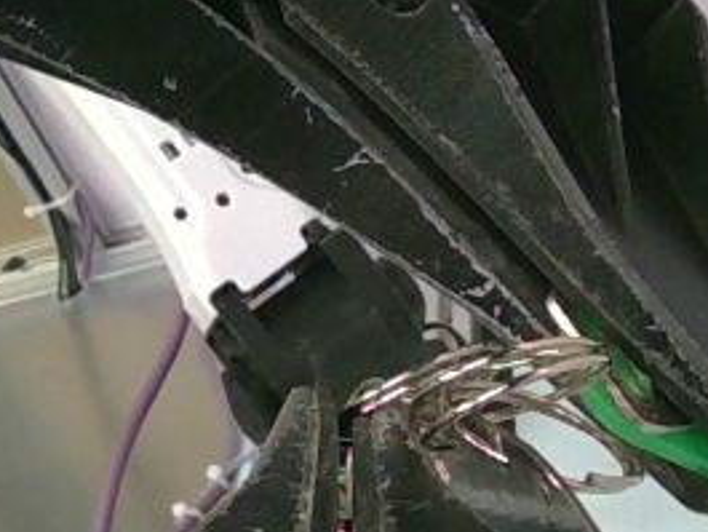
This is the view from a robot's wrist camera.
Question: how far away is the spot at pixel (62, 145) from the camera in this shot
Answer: 81.8 centimetres

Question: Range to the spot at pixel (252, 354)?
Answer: 46.4 centimetres

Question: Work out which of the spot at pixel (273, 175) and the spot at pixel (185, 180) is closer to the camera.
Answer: the spot at pixel (273, 175)

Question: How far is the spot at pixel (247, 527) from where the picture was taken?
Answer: 9.5 centimetres

